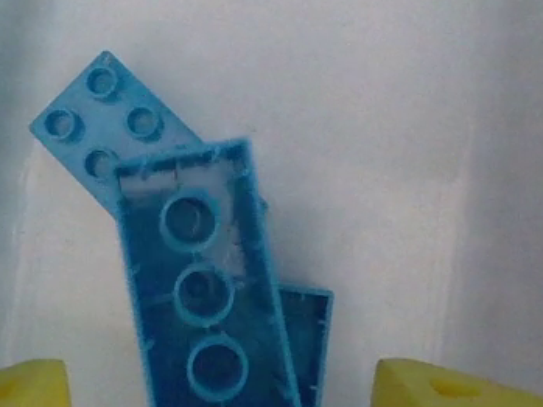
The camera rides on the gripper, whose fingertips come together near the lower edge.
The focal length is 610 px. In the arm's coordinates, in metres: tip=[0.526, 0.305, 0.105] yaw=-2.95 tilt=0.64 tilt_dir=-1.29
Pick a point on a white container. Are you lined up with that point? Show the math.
White container: at (333, 17)
Going straight down, the gripper lands at: (232, 354)
Offset right in the picture ~ 0.030 m
Offset up in the picture ~ 0.094 m
Picture right, in the arm's axes = (cos(yaw), sin(yaw)) = (cos(-2.95), sin(-2.95)) = (-0.982, -0.190)
Picture up, in the arm's axes = (-sin(yaw), cos(yaw)) = (0.190, -0.982)
Move = offset right * picture right + offset up * picture up = 0.030 * (-0.982, -0.190) + 0.094 * (0.190, -0.982) = (-0.012, -0.098) m
New position = tip + move = (0.526, 0.305) + (-0.012, -0.098) = (0.514, 0.207) m
Distance to move = sqrt((-0.012)**2 + (-0.098)**2) = 0.099 m
Lined up (within 0.02 m)? 0.099 >= 0.02, so no
